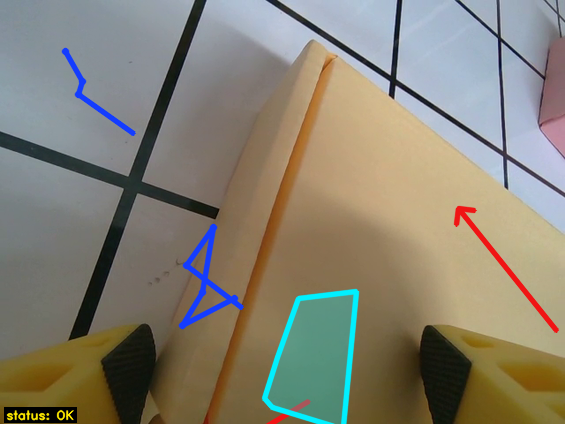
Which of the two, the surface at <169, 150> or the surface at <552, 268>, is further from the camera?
The surface at <552, 268>
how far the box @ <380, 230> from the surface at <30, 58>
About 111 millimeters
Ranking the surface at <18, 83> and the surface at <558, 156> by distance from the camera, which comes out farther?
The surface at <558, 156>
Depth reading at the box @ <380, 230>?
About 98 millimeters
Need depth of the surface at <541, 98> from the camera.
About 269 millimeters
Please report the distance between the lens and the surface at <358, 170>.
About 99 millimeters
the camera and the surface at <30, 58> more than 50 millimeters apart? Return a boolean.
True
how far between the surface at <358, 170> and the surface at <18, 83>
About 98 millimeters
